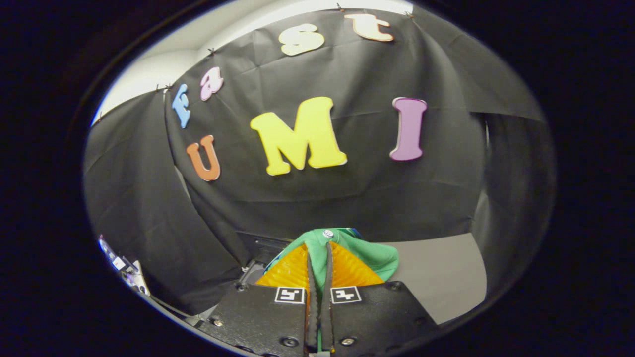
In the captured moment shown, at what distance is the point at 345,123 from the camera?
0.552 metres

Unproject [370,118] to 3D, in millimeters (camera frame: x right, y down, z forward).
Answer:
(178, -260, 524)

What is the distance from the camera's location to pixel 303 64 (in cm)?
46.5

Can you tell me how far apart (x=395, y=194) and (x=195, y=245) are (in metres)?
1.457

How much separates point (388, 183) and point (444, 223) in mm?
438

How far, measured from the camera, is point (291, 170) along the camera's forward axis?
26.91 inches

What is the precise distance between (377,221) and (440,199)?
329 mm

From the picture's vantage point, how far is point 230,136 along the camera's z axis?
26.45 inches

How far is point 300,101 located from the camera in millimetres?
543

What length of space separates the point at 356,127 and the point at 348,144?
0.266 feet

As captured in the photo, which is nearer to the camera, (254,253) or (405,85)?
(405,85)

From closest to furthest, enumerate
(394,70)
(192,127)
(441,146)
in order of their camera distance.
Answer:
1. (394,70)
2. (441,146)
3. (192,127)

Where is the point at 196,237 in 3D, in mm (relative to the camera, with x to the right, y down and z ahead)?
(-999, 524, 886)

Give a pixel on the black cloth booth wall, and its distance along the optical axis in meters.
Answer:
[347, 198], 0.686 meters

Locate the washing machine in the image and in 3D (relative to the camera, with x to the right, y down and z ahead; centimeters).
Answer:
(257, 247), at (-24.1, 28.9, 51.4)

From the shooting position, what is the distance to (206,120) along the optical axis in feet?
2.165

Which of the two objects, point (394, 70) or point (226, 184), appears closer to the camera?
point (394, 70)

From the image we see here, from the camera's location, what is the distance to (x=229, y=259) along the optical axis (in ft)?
3.696

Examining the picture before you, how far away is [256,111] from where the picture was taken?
23.22 inches
